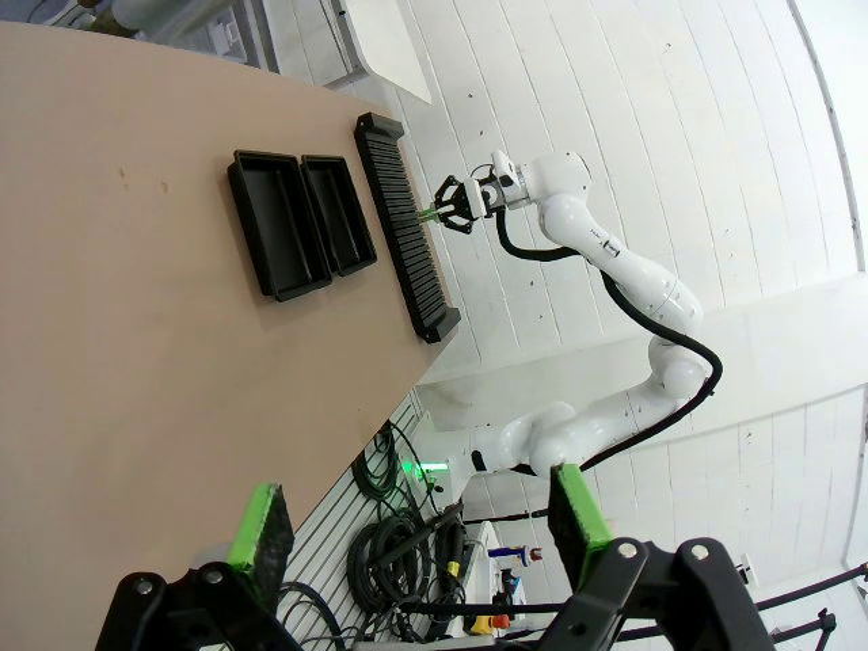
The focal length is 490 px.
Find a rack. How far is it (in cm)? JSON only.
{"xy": [403, 224], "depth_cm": 98.7}
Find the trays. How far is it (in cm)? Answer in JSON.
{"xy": [299, 219], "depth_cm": 65.1}
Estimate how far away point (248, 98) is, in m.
0.598
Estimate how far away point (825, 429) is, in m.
1.889
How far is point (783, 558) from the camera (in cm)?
215.5
